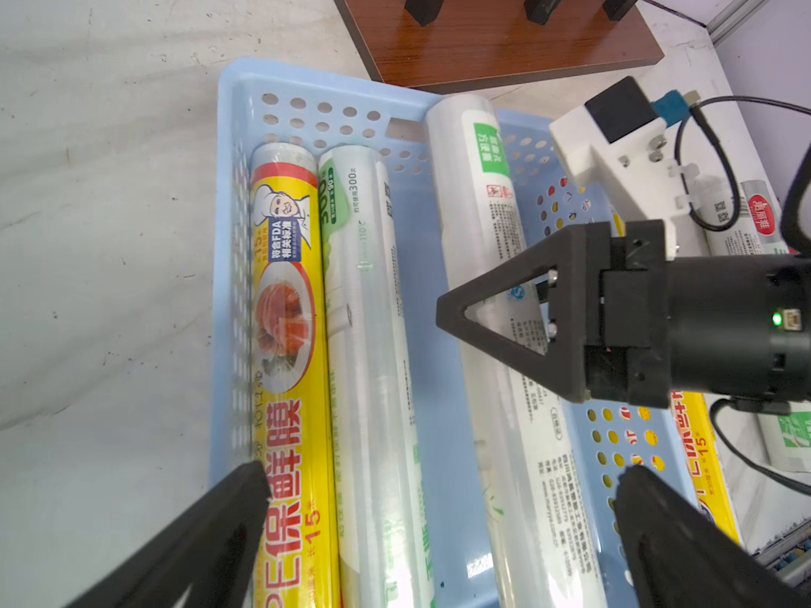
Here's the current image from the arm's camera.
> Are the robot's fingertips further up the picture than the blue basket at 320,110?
no
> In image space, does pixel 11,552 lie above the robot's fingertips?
no
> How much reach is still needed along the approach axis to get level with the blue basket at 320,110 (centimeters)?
approx. 17.4 cm
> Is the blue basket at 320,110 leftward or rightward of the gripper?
left
